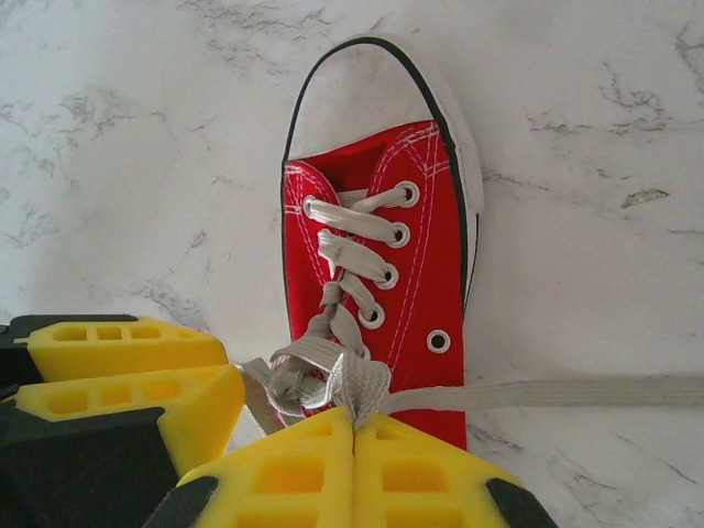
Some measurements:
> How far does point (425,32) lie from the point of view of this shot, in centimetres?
That's 20.6 centimetres.
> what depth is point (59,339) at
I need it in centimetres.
Estimated at 14.7 centimetres.
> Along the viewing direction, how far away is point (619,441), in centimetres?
15.5 centimetres or so.
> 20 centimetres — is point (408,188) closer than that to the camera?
yes
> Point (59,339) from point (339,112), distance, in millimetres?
131 millimetres or so.
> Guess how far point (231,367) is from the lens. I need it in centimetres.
Its depth is about 14.3 centimetres.
